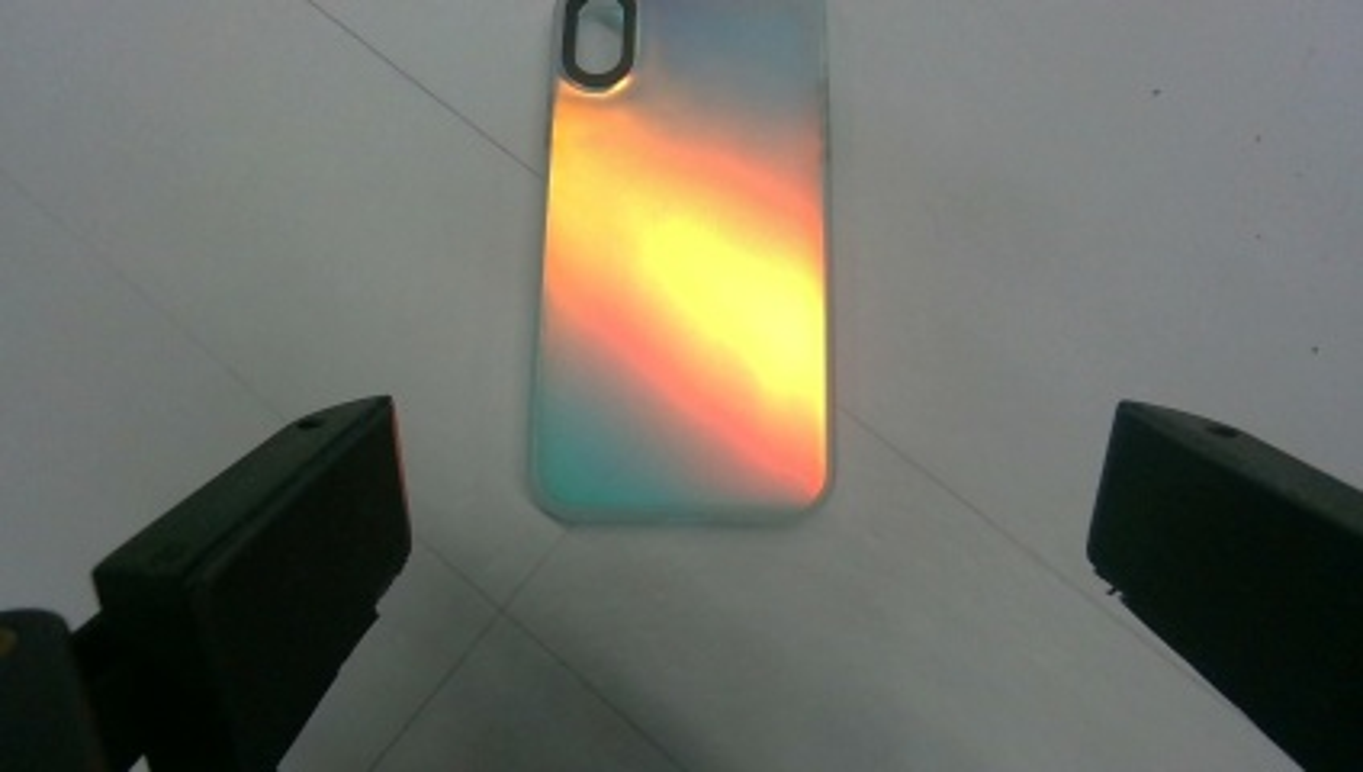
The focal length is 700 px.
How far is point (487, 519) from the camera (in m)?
0.17
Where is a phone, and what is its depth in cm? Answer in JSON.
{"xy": [679, 410], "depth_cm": 17.9}
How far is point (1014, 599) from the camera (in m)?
0.17
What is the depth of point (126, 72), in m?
0.20
